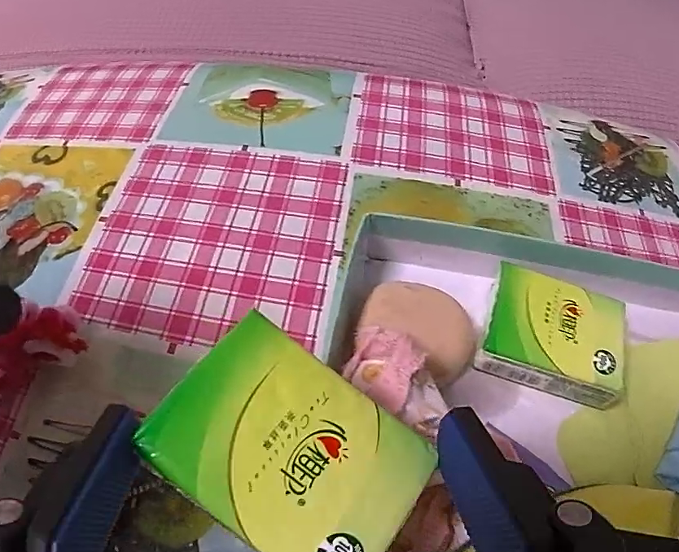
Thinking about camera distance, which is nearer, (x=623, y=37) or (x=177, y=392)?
(x=177, y=392)

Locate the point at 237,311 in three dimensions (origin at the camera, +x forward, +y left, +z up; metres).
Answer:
(0.223, 0.046, -0.016)

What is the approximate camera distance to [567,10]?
460 millimetres

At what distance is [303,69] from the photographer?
0.330m

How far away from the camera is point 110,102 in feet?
1.016

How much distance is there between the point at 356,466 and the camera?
4.34 inches

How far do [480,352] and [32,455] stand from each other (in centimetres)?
19.4

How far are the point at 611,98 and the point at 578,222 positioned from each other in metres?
0.186

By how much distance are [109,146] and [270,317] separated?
6.40 inches

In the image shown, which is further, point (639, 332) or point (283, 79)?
point (283, 79)

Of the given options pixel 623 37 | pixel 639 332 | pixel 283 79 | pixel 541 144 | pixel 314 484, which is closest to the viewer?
pixel 314 484

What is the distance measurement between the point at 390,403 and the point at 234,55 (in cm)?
32.6

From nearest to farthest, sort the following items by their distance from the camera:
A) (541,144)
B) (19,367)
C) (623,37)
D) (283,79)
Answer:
(19,367), (541,144), (283,79), (623,37)

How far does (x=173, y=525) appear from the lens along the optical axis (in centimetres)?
16.8

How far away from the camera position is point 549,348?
0.620 feet

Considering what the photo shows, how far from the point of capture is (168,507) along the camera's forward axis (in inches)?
6.74

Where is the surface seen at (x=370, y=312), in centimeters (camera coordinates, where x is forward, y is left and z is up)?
(20.6, -1.3, -1.5)

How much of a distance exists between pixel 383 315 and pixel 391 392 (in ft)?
0.183

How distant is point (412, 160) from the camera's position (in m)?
0.282

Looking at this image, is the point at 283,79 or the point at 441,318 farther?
the point at 283,79

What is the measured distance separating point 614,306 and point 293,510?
0.561ft

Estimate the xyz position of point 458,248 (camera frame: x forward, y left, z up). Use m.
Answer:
(0.226, -0.055, 0.012)

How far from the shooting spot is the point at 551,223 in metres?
0.263
